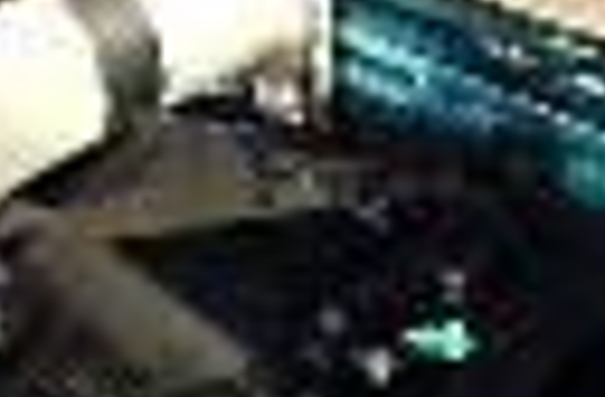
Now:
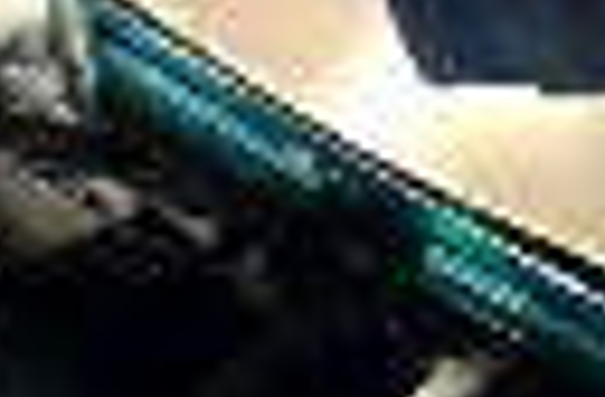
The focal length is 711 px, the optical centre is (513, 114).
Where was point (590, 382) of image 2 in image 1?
out of view
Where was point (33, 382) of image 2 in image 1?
[283, 276]
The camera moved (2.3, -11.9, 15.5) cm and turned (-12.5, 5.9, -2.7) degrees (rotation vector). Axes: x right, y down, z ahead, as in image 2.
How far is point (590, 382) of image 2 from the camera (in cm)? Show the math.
Match in image 1: out of view, so can't triangulate
Estimated depth ≈ 27.7 cm
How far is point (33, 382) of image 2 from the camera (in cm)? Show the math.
Match in image 1: (283, 276)
Lens distortion: too large to triangulate
Estimated depth ≈ 26.8 cm
